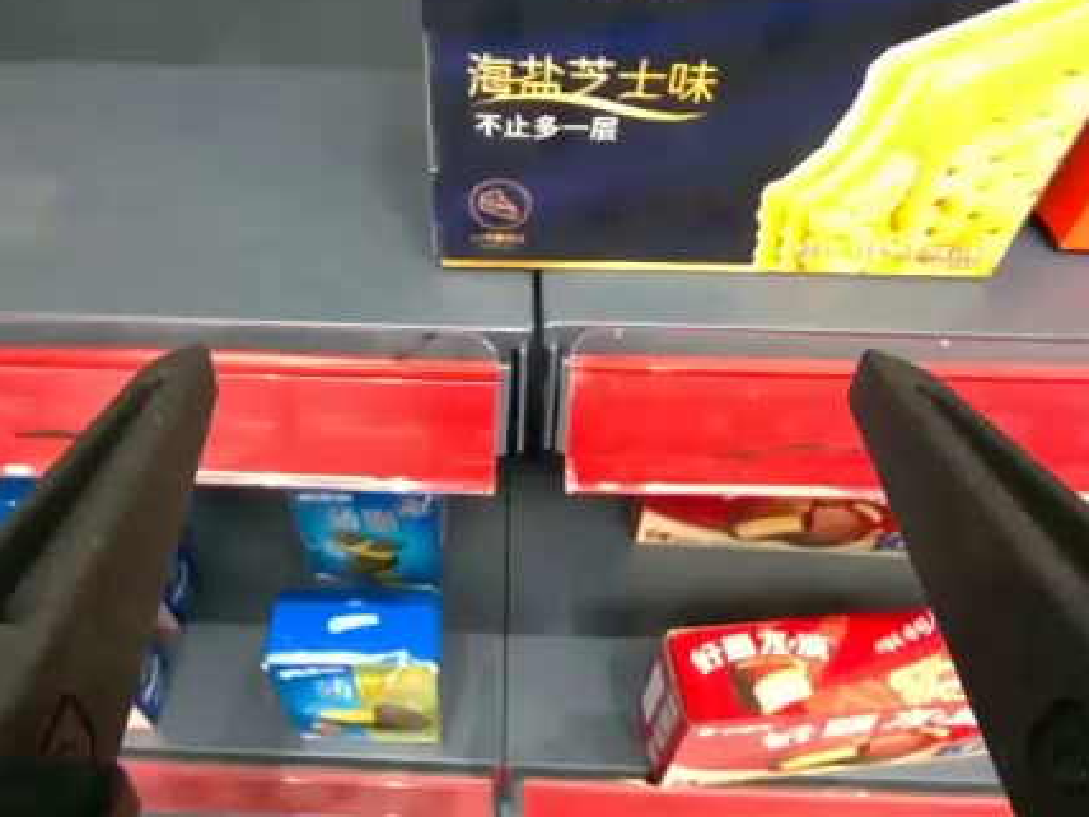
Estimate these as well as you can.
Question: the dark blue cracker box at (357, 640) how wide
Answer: Roughly 10.1cm.

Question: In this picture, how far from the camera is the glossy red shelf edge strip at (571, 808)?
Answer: Roughly 55.3cm.

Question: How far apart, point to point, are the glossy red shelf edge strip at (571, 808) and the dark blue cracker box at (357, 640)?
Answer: Roughly 20.0cm.

